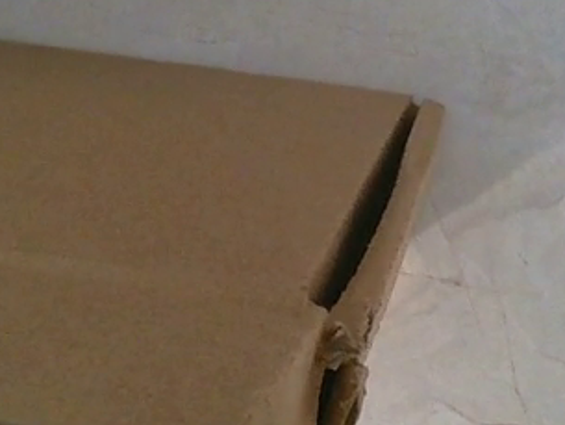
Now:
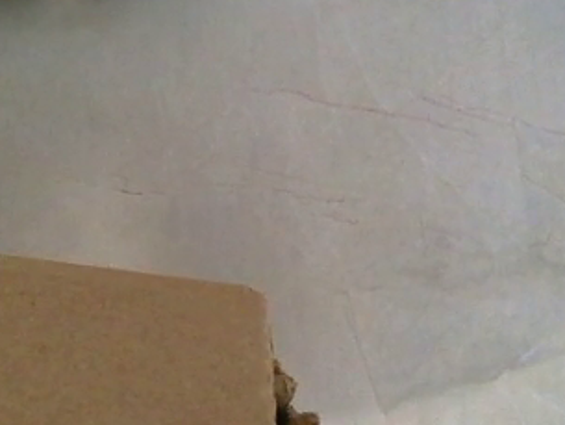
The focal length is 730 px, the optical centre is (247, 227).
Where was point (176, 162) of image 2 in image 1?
[246, 9]
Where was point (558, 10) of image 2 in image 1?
out of view
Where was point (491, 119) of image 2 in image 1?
out of view
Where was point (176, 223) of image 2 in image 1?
[248, 68]
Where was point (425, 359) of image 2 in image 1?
[487, 186]
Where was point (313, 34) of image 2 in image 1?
out of view
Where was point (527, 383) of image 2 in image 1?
out of view
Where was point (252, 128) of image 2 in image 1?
out of view
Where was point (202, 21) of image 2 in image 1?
out of view
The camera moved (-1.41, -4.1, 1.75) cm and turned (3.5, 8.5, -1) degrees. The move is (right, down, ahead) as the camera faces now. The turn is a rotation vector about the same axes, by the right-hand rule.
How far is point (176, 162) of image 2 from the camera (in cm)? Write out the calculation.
Same point in image 1: (246, 9)
Lens distortion: small
Without the rotation = (246, 9) rotated by (-3.5, -8.5, 1) degrees = (141, 54)
Parallax in y = 54 − 162 = -108 px
Pixels from centre = 54 − 227 = -173 px
Depth = (focal length × move down − pixels from centre × move ahead) / parallax = (730 × (-4.1) − (-173) × 1.75) / (-108) = (-2993 − (-302.75)) / (-108) = -2690.25 / (-108) = 24.9 cm
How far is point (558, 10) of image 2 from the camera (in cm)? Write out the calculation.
Same point in image 1: out of view, so can't triangulate
Depth ≈ 22.3 cm
